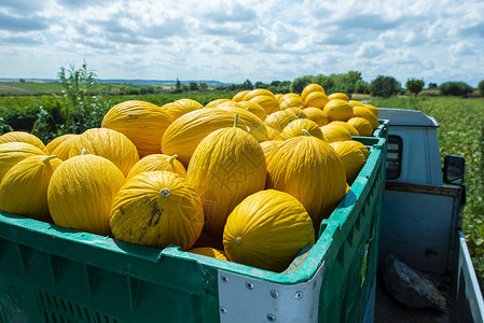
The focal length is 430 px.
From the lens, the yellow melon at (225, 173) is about 91 cm away.
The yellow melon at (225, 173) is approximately 17 cm in width.
